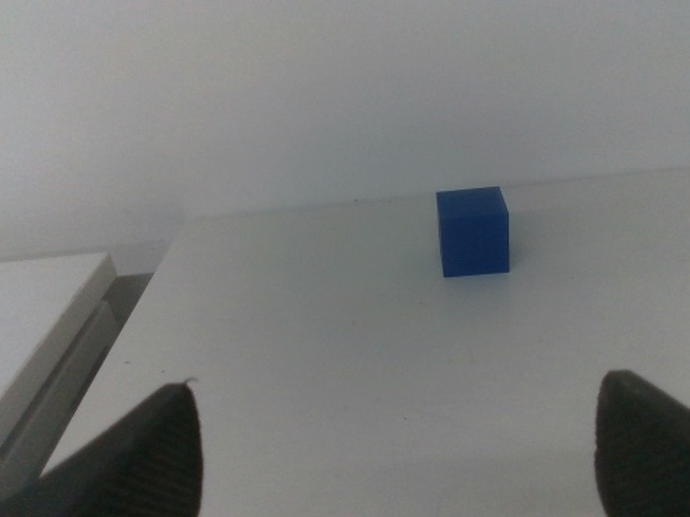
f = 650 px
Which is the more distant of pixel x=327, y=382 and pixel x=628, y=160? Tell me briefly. It's pixel x=628, y=160.
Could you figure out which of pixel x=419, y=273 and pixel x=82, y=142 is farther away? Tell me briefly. Pixel x=82, y=142 lies farther out.
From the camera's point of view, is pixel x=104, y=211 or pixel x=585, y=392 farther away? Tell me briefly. Pixel x=104, y=211 is the farther one.
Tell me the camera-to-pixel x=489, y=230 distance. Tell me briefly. Roughly 48.3 cm.
